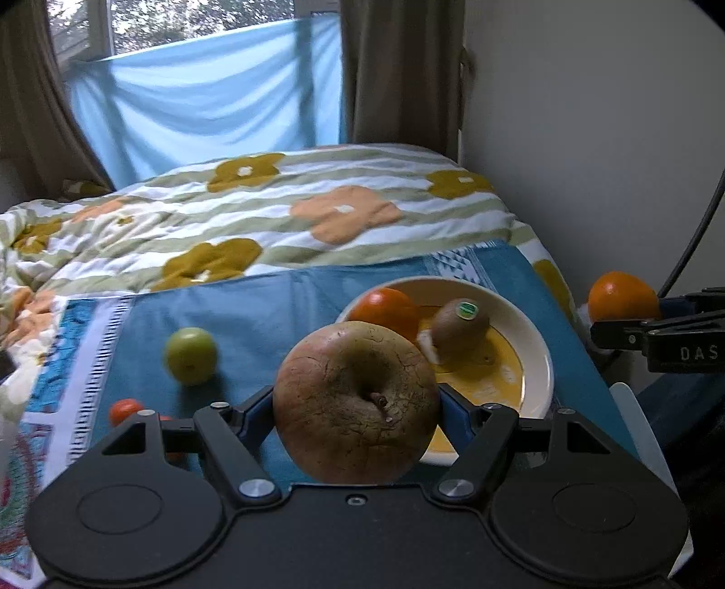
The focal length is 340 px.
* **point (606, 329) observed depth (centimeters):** 16.0
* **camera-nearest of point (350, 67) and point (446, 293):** point (446, 293)
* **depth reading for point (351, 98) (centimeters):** 124.5
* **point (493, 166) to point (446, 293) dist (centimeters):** 105.7
